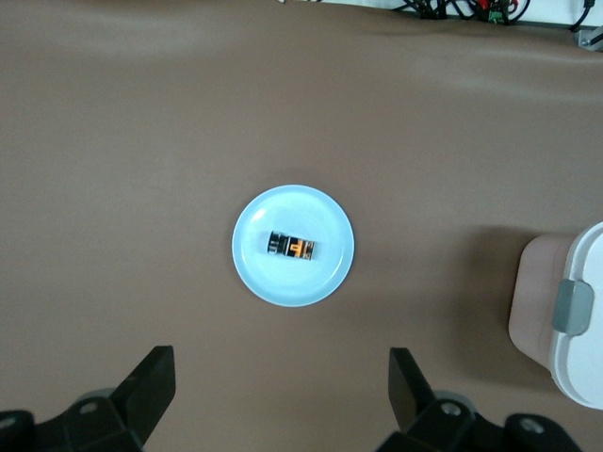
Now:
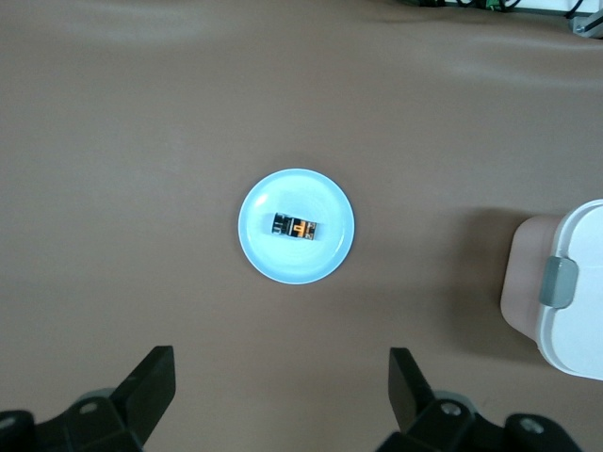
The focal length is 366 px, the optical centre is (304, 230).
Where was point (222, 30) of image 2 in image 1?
[217, 42]
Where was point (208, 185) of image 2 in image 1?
[201, 202]
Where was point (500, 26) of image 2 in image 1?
[504, 39]
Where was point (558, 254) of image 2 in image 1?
[571, 277]
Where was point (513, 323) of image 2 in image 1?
[523, 348]
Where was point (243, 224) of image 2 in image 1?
[237, 243]
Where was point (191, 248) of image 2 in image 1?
[183, 267]
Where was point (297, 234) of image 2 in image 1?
[294, 253]
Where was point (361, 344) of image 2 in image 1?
[361, 369]
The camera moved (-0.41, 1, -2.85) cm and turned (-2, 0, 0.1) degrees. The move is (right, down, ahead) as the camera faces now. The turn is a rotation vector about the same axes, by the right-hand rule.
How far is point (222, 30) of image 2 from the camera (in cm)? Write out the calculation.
Match in image 1: (217, 42)
Lens distortion: small
Corrected for the turn = (217, 42) rotated by (2, 0, -0.1) degrees = (215, 26)
Disparity in x = 215 - 222 = -7 px, too small to triangulate
Depth ~ 58.7 cm
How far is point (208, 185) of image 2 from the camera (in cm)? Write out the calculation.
Match in image 1: (201, 202)
Lens distortion: small
Corrected for the turn = (201, 202) rotated by (2, 0, -0.1) degrees = (201, 189)
Disparity in x = 201 - 208 = -7 px, too small to triangulate
Depth ~ 59.8 cm
